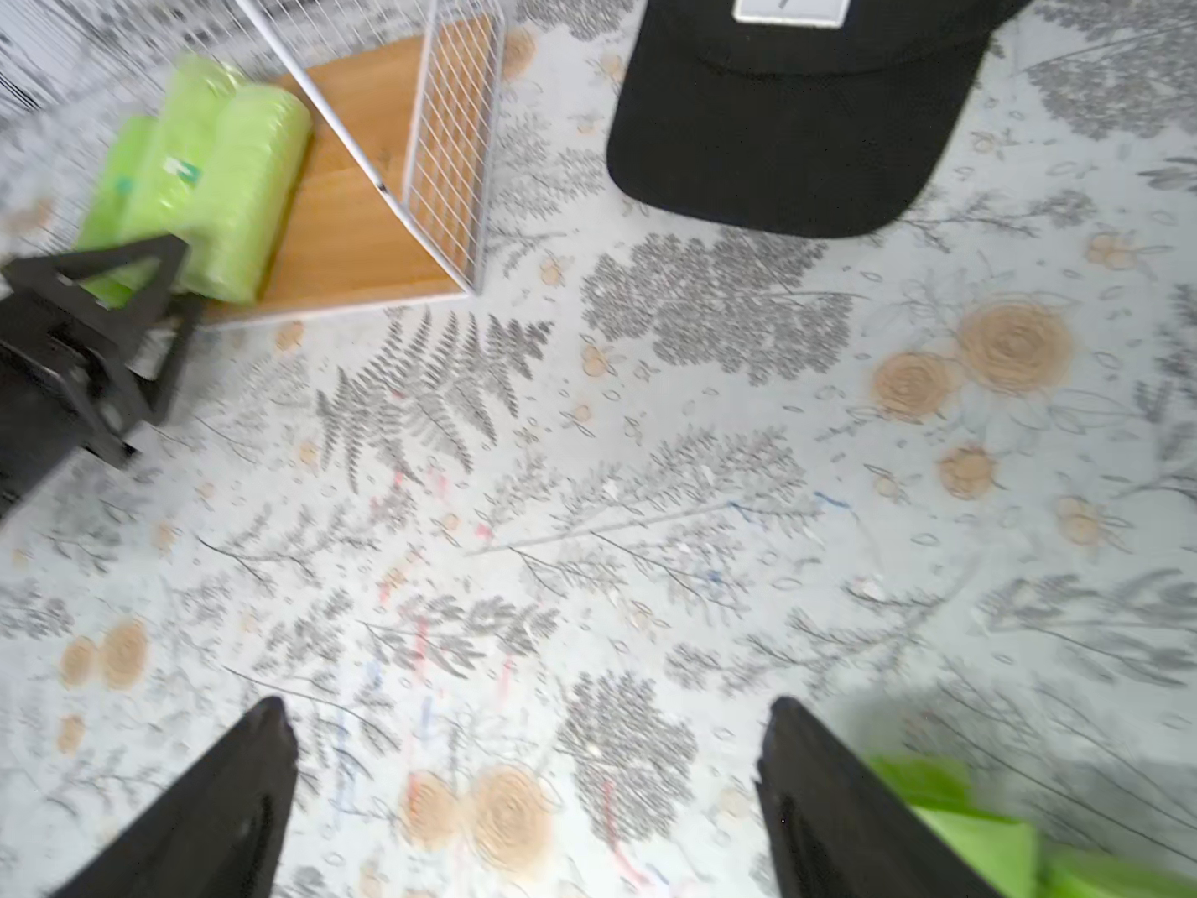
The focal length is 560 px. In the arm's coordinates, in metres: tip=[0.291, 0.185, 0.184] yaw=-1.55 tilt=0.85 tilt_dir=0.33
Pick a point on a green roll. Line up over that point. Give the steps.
Green roll: pixel (229, 222)
Spot straight below the gripper: (657, 659)
Gap right in the picture ≈ -0.247 m
Gap up in the picture ≈ 0.236 m
Picture right, in the arm's axes = (cos(yaw), sin(yaw)) = (cos(-1.55), sin(-1.55)) = (0.021, -1.000)
Picture up, in the arm's axes = (-sin(yaw), cos(yaw)) = (1.000, 0.021)
Move = gap right × picture right + gap up × picture up = -0.247 × (0.021, -1.000) + 0.236 × (1.000, 0.021) = (0.231, 0.252) m
New position = tip + move = (0.291, 0.185) + (0.231, 0.252) = (0.522, 0.437) m
Distance to move = √(0.231² + 0.252²) = 0.342 m
Already lined up (within 0.02 m)? 0.342 ≥ 0.02, so no
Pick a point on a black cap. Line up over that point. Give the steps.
Black cap: pixel (778, 127)
Spot straight below the gripper: (657, 659)
Gap right in the picture ≈ 0.076 m
Gap up in the picture ≈ 0.226 m
Picture right, in the arm's axes = (cos(yaw), sin(yaw)) = (cos(-1.55), sin(-1.55)) = (0.021, -1.000)
Picture up, in the arm's axes = (-sin(yaw), cos(yaw)) = (1.000, 0.021)
Move = gap right × picture right + gap up × picture up = 0.076 × (0.021, -1.000) + 0.226 × (1.000, 0.021) = (0.228, -0.071) m
New position = tip + move = (0.291, 0.185) + (0.228, -0.071) = (0.519, 0.114) m
Distance to move = √(0.228² + (-0.071)²) = 0.239 m
Already lined up (within 0.02 m)? 0.239 ≥ 0.02, so no
